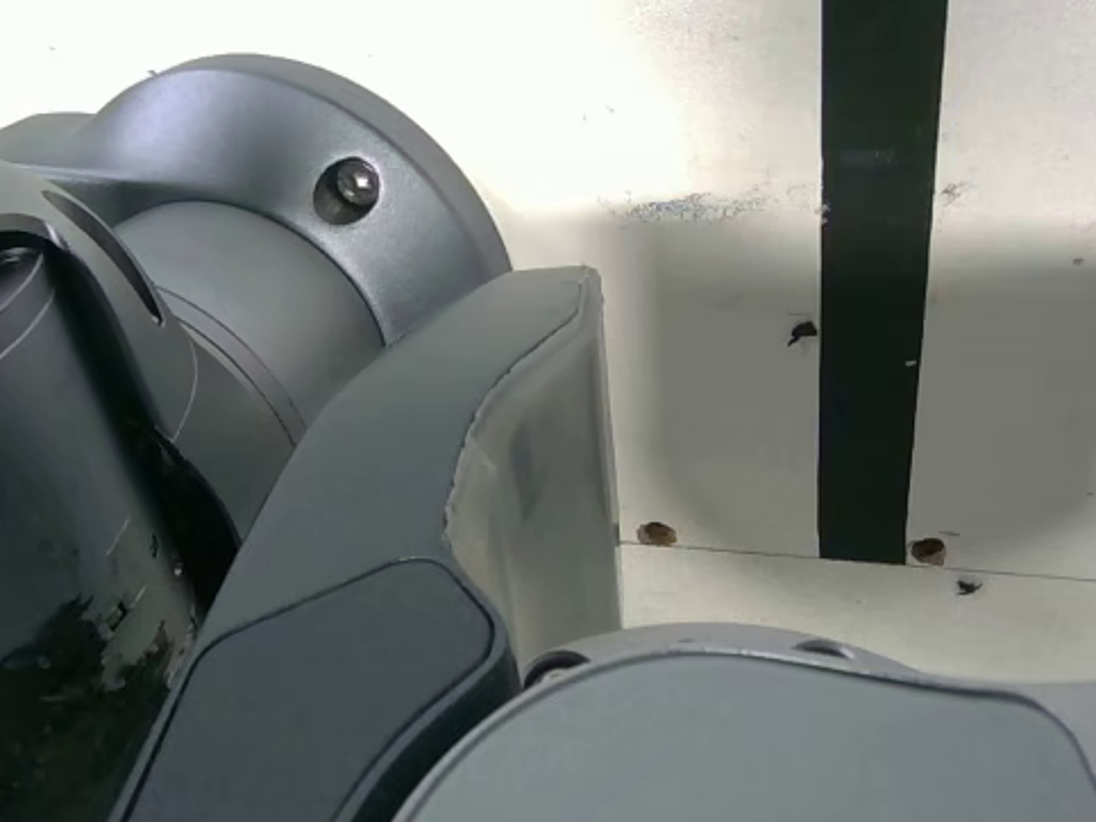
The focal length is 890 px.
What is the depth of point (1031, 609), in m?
0.21
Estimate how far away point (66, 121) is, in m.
0.19
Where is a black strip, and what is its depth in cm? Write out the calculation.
Location: (877, 198)
Edges: (821, 198), (932, 207)
Apparent size = sqrt((932 - 821)^2 + (207 - 198)^2) = 111 px
True size ≈ 2.0 cm
Distance from the camera = focal length * true size / apparent size = 890 * 2.0 / 111 = 16.0 cm
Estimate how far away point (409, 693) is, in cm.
6.5
